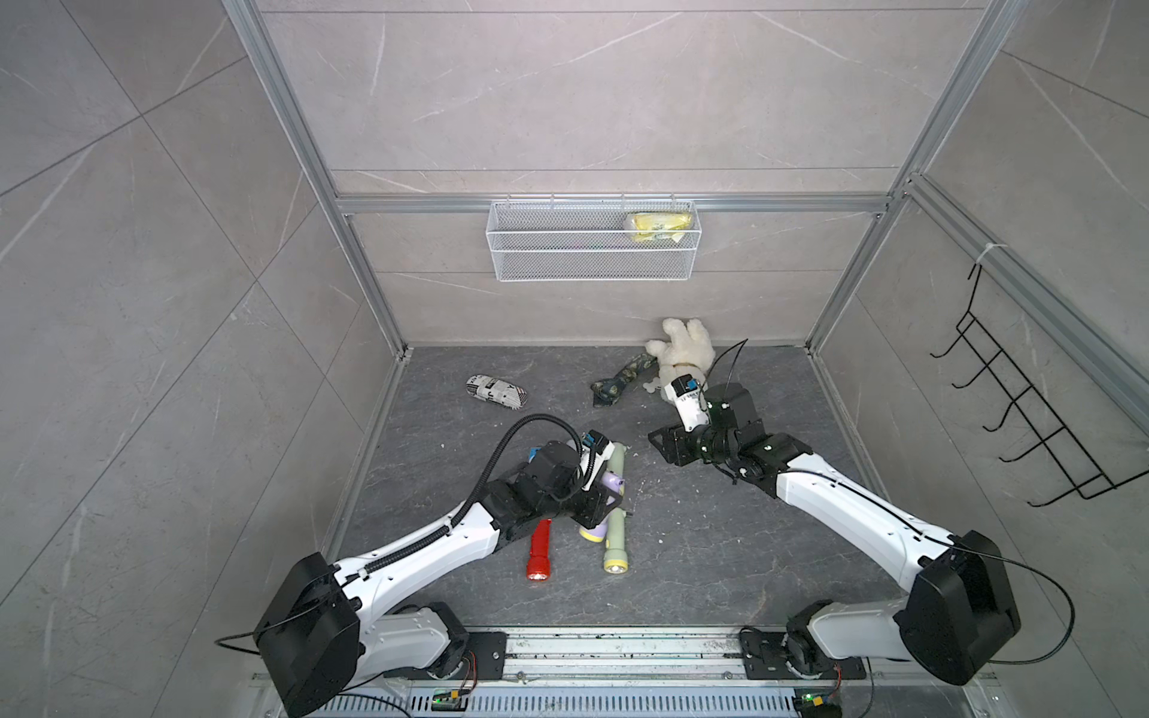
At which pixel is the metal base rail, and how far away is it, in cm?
(553, 673), 74.4 cm
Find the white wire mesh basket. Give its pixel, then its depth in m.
(623, 242), 0.913 m
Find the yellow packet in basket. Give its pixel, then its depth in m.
(651, 225), 0.863 m
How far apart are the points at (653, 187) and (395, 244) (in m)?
0.606
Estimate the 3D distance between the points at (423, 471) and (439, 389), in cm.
24.2
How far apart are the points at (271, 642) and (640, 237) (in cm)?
84.2
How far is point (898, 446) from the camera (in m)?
0.975
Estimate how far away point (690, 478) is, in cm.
97.5
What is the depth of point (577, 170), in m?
0.892
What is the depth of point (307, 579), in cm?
42.6
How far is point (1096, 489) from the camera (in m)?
0.581
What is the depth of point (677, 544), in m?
0.878
